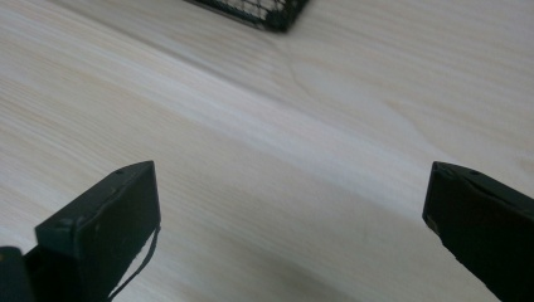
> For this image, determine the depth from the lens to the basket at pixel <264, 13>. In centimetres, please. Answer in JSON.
{"value_cm": 20.5}
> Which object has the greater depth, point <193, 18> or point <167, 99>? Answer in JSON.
{"value": "point <193, 18>"}
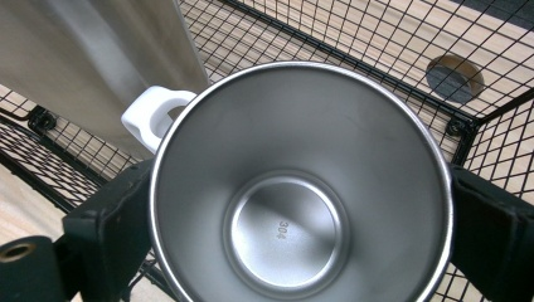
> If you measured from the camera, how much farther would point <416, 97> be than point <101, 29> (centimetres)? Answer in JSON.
{"value_cm": 13.8}
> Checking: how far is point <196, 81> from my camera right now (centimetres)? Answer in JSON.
{"value_cm": 16.1}
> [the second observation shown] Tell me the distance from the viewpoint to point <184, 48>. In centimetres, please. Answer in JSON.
{"value_cm": 13.9}
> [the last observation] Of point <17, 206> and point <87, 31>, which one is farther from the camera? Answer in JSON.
{"value": "point <17, 206>"}
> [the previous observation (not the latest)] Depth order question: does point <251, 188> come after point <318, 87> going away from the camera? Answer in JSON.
{"value": false}
